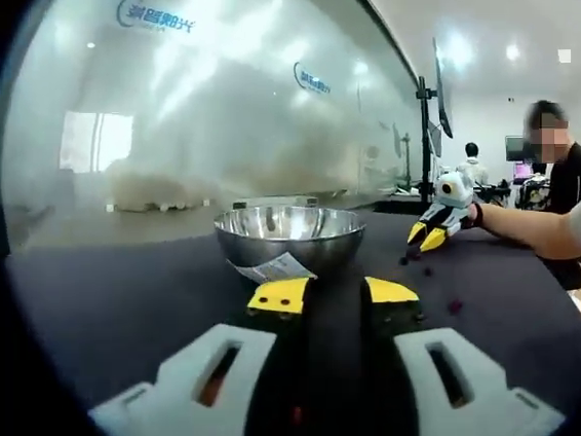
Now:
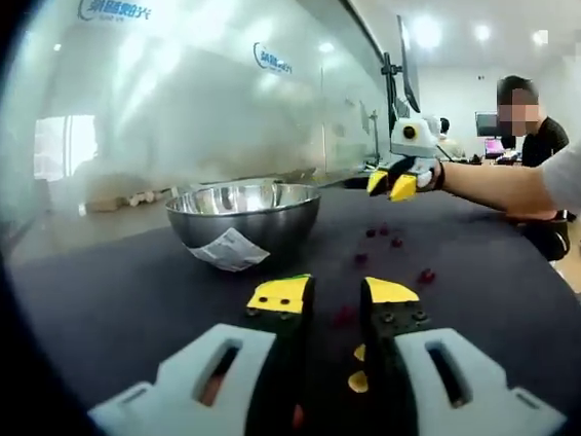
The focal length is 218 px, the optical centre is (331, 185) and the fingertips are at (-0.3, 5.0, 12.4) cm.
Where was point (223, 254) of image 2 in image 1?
[272, 274]
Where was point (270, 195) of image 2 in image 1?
[314, 219]
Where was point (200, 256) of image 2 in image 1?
[246, 273]
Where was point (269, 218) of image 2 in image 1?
[317, 246]
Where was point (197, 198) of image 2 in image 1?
[243, 217]
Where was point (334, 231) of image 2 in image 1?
[367, 253]
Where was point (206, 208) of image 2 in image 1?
[252, 227]
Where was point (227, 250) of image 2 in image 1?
[277, 271]
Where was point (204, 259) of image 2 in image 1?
[249, 277]
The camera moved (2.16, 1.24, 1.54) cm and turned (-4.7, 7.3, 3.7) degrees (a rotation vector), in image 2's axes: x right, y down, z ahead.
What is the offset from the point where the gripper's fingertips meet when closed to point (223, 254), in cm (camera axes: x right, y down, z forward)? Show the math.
Same point in image 1: (272, 274)
Lens distortion: too large to triangulate
Depth ≈ 17.9 cm
Right of the camera ≈ -10.2 cm
Down from the camera ≈ 6.5 cm
From the fingertips = (right, down, depth) - fingertips = (-10.2, 6.5, 17.9) - (-0.3, 5.0, 12.4) = (-9.9, 1.5, 5.5) cm
Is that point where the fingertips would close? no
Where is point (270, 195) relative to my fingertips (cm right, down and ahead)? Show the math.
Same point in image 1: (314, 219)
Lens distortion: too large to triangulate
Depth ≈ 32.8 cm
Right of the camera ≈ -9.5 cm
Down from the camera ≈ 1.6 cm
From the fingertips = (right, down, depth) - fingertips = (-9.5, 1.6, 32.8) - (-0.3, 5.0, 12.4) = (-9.2, -3.4, 20.4) cm
Is that point where the fingertips would close? no
